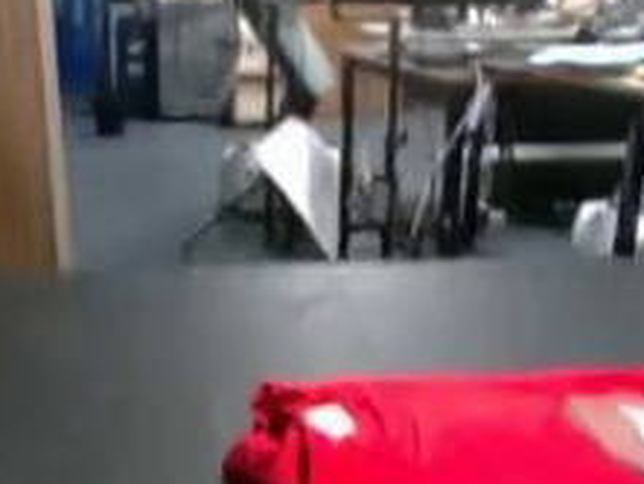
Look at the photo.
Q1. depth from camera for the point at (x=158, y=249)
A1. 3.671 m

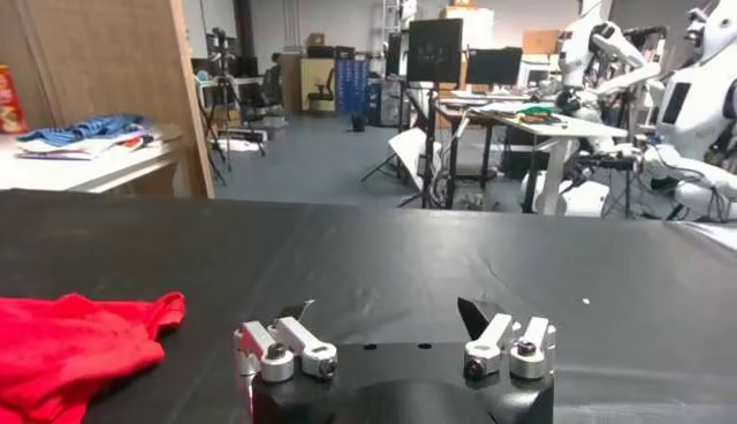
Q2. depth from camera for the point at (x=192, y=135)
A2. 1.076 m

